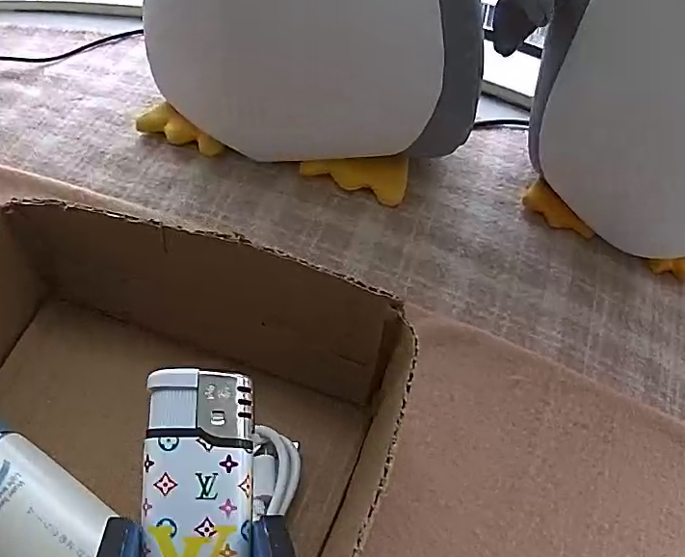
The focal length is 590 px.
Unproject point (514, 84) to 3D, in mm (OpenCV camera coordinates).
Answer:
(113, -123, 353)

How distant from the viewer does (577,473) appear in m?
0.22

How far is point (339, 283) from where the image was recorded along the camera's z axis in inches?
7.29

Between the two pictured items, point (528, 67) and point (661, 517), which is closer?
point (661, 517)

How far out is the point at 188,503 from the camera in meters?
0.11

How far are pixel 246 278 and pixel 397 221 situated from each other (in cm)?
11.6

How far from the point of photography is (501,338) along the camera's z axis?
0.26 meters

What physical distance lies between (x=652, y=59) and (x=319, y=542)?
9.34 inches

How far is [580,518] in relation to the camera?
21.3 cm

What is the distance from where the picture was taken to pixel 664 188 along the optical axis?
253mm

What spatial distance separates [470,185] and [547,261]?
0.06 metres

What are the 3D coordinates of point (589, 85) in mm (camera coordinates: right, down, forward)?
(115, -90, 247)

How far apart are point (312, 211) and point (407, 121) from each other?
65mm

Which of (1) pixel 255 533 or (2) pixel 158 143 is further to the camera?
(2) pixel 158 143

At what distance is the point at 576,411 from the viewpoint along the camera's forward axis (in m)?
0.24

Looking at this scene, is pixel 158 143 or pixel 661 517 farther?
pixel 158 143

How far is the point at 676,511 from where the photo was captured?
21.8 centimetres
